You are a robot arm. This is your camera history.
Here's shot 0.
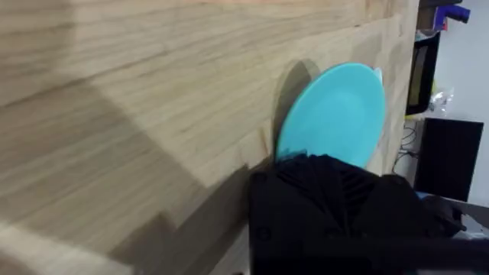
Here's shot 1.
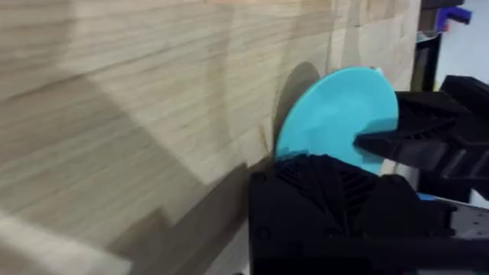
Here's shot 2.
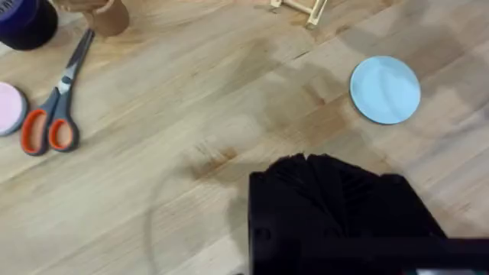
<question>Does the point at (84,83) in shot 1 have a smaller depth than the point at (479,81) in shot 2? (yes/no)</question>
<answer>Yes.</answer>
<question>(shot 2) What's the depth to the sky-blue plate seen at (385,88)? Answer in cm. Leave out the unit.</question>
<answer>45.0</answer>
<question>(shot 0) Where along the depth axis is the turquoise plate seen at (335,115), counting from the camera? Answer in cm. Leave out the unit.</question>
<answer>20.2</answer>
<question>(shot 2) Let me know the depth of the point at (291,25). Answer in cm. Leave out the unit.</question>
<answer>46.6</answer>
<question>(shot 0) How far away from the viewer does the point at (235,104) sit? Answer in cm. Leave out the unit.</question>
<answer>14.7</answer>
